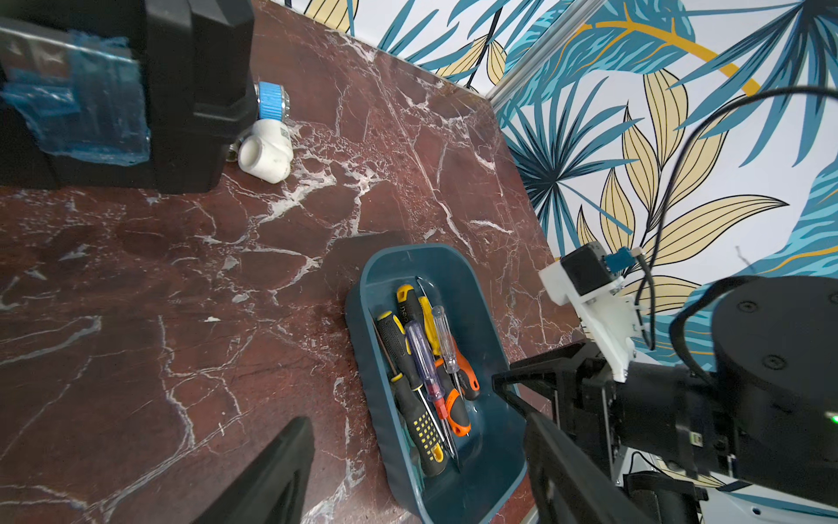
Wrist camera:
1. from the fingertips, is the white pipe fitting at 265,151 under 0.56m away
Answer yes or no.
Yes
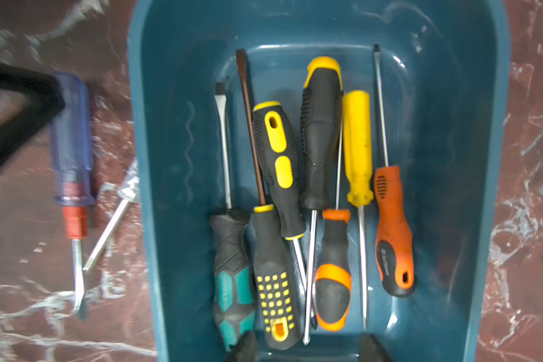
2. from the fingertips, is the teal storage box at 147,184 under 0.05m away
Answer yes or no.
No
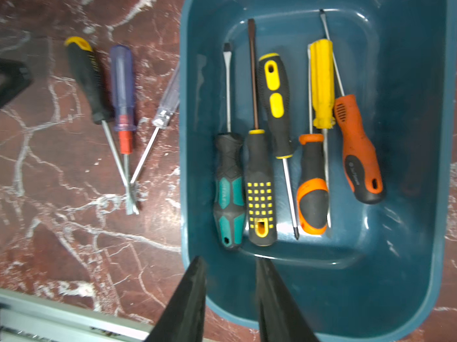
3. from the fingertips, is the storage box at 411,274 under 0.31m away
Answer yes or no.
Yes
